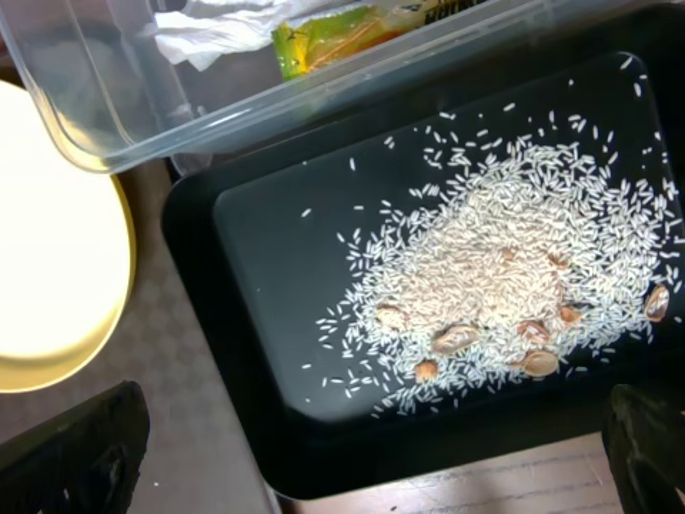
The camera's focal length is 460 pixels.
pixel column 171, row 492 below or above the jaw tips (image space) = below
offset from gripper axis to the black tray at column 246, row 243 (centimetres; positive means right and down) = -7.4, 3.6
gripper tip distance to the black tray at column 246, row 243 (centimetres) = 19.6
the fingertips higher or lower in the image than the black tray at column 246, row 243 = lower
